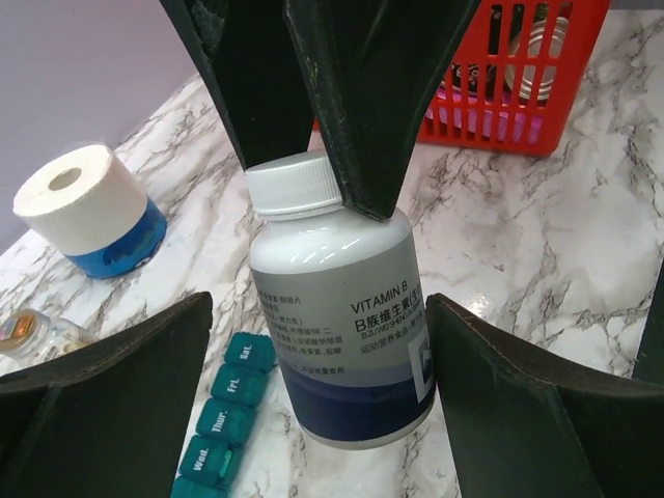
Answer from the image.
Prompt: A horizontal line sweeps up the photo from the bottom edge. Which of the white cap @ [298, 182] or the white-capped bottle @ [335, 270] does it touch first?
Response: the white-capped bottle

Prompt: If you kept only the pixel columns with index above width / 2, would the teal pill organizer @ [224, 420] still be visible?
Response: no

